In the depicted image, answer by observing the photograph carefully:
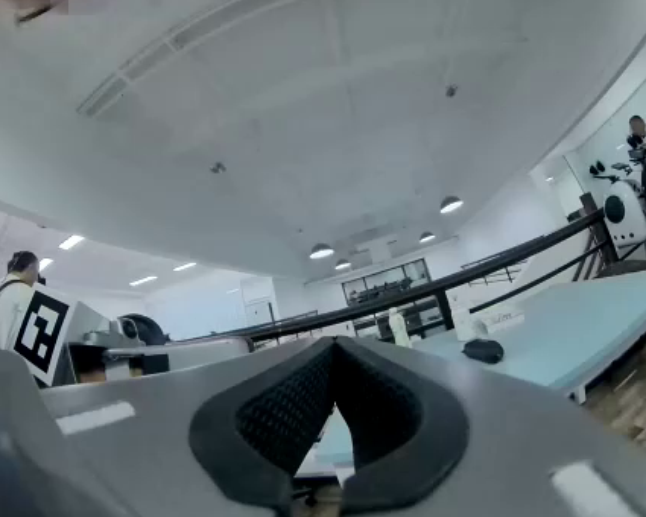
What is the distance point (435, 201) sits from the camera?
589.6 centimetres

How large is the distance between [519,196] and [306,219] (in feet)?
16.11

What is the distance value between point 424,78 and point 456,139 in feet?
6.08

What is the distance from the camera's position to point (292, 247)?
6.05 m

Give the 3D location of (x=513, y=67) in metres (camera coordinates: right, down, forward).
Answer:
(3.025, -2.914, 2.170)

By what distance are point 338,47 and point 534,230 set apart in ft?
16.51

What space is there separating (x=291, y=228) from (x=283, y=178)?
1.67 meters

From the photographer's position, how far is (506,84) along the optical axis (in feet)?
8.07

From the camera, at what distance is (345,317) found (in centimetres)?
133.1

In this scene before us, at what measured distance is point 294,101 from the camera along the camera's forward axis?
2.56m

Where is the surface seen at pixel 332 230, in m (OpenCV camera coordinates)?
(0.250, -0.772, 6.310)

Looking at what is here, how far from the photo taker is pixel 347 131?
3.28 metres

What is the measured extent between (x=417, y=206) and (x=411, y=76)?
403.1cm

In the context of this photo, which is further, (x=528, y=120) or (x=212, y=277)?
(x=212, y=277)

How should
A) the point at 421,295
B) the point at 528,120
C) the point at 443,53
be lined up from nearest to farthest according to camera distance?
the point at 421,295 < the point at 443,53 < the point at 528,120

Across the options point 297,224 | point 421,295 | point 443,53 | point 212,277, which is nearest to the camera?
point 421,295

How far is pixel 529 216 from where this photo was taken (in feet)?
12.26

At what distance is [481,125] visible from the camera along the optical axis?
3497 mm

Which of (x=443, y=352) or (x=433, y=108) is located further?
(x=433, y=108)

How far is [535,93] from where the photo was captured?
2081 mm

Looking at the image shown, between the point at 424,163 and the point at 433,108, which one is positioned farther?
the point at 424,163

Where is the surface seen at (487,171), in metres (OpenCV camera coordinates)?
(3.603, -1.818, 4.075)

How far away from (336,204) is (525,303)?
459.3 centimetres
